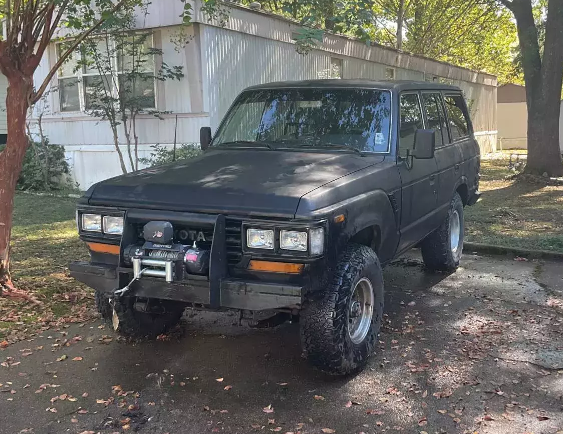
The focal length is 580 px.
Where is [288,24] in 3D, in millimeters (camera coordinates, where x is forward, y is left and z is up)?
(12049, -142, 4027)

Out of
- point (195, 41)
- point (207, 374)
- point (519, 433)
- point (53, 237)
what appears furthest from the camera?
point (195, 41)

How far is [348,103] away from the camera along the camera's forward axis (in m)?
4.90

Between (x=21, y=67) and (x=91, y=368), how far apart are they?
9.63ft

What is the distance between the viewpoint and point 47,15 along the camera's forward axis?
550 centimetres

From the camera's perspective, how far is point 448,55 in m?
30.0

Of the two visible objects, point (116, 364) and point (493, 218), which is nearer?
point (116, 364)

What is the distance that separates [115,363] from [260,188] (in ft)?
5.68

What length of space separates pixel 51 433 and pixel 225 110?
834 cm

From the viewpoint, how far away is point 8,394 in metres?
3.75

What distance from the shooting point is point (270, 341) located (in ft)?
15.1

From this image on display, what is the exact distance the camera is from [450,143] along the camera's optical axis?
6.12 meters

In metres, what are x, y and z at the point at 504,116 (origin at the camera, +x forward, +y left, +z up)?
(31.79, -12.32, 5.56)

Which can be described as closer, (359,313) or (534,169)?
(359,313)

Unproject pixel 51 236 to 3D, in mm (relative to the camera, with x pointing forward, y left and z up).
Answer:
(8110, 3227, -274)

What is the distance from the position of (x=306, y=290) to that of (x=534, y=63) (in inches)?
487

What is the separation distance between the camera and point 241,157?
15.1 ft

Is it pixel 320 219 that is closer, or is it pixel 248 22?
pixel 320 219

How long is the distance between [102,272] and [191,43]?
24.5 feet

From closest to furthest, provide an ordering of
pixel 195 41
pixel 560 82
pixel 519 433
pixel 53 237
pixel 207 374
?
pixel 519 433 → pixel 207 374 → pixel 53 237 → pixel 195 41 → pixel 560 82

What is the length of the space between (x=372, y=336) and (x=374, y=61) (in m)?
13.4

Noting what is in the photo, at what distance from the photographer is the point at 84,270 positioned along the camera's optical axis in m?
3.90

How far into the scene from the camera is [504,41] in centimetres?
3187
